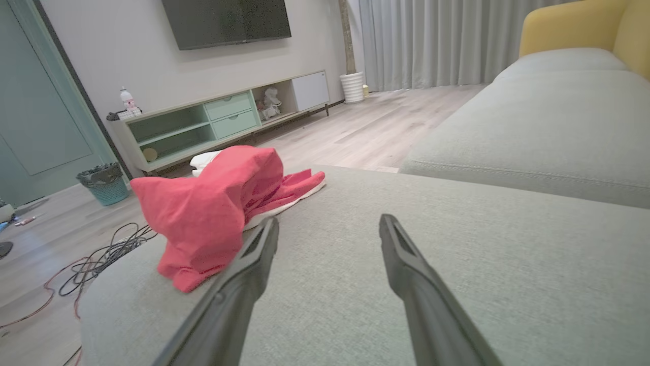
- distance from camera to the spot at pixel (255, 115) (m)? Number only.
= 2.27
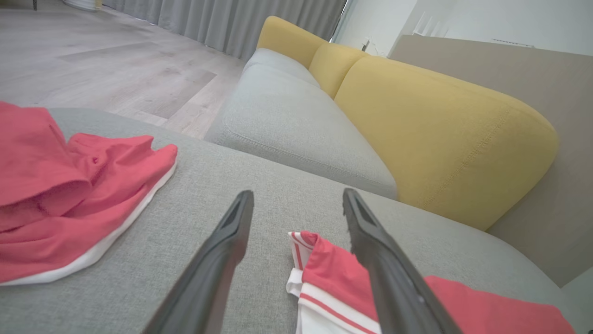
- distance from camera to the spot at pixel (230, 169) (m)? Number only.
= 0.32
